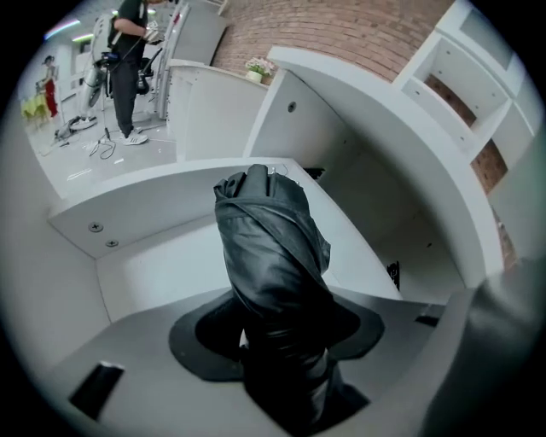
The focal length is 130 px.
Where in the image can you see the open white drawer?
(144, 261)

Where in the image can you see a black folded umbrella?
(271, 248)

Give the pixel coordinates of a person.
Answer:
(128,51)

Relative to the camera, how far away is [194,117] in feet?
1.531
